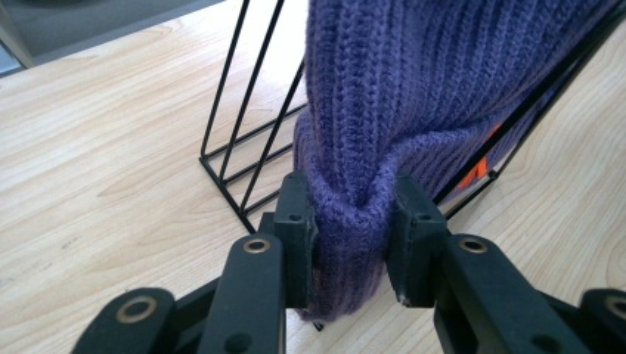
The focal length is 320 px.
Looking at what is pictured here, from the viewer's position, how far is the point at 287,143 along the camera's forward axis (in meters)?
0.278

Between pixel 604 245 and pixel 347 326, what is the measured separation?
0.673 feet

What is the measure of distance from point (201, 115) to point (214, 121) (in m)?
0.015

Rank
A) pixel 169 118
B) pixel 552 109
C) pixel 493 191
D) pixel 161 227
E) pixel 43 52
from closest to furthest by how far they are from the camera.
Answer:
pixel 161 227 → pixel 493 191 → pixel 169 118 → pixel 552 109 → pixel 43 52

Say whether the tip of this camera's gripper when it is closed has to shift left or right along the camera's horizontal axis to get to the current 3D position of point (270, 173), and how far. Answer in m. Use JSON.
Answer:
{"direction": "left", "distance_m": 0.044}

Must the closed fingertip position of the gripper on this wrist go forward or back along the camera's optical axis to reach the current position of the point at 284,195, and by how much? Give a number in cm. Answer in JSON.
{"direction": "back", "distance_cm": 2.8}

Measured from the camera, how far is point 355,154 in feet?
0.258

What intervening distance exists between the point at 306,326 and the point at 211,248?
0.275ft

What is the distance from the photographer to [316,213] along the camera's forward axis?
83 millimetres

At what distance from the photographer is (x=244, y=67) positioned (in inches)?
12.98

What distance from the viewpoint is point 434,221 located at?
0.229 feet

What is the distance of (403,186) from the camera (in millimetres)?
90

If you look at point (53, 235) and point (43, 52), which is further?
point (43, 52)

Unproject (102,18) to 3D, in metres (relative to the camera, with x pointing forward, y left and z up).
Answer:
(1.314, 0.872, 0.658)

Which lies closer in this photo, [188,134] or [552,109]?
[188,134]

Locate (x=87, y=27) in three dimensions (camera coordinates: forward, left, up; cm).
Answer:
(127.8, 90.8, 60.4)

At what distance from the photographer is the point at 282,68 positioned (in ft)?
1.084

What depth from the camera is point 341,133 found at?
7.7 centimetres

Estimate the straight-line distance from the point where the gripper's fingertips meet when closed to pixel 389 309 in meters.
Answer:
0.130

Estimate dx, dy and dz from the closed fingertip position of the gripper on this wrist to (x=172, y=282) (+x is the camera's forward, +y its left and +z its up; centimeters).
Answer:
(9.8, 10.3, -6.2)

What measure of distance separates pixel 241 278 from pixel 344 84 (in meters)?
0.047

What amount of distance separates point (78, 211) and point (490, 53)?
10.77 inches

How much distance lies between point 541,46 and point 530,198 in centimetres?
21.6

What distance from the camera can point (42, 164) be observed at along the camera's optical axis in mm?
255

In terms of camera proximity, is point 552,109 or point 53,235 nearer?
point 53,235

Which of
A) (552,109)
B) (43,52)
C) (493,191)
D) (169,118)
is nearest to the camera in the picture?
(493,191)

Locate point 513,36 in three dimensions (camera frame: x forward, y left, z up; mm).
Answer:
(84, -53, 37)
